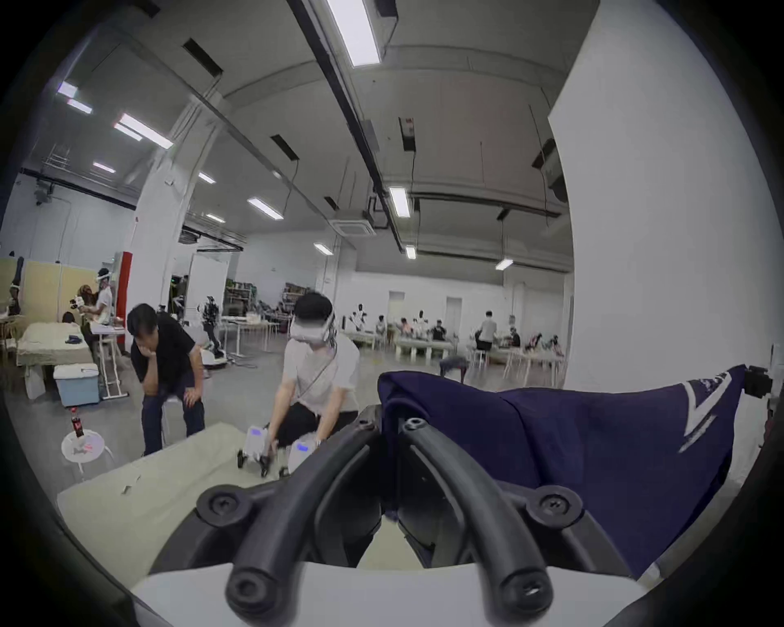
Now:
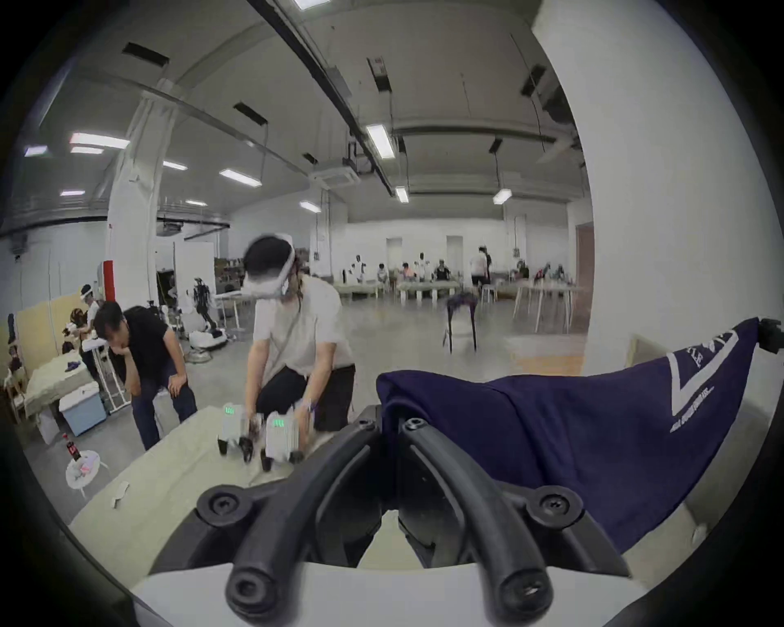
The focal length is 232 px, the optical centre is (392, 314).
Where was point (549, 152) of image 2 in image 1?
[551, 227]
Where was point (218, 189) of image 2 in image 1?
[239, 211]
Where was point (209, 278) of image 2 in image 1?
[219, 298]
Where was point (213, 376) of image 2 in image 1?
[212, 394]
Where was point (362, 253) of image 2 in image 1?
[364, 303]
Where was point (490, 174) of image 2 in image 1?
[495, 241]
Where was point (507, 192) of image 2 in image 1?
[509, 261]
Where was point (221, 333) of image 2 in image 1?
[222, 355]
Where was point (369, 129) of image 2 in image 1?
[391, 189]
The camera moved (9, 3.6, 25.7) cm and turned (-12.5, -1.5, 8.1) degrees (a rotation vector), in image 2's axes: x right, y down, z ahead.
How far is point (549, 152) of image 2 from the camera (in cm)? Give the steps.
Match in image 1: (551, 227)
Lens distortion: too large to triangulate
Estimated depth ≈ 312.3 cm
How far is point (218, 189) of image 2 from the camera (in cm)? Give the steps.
Match in image 1: (239, 211)
Lens distortion: too large to triangulate
Estimated depth ≈ 706.6 cm
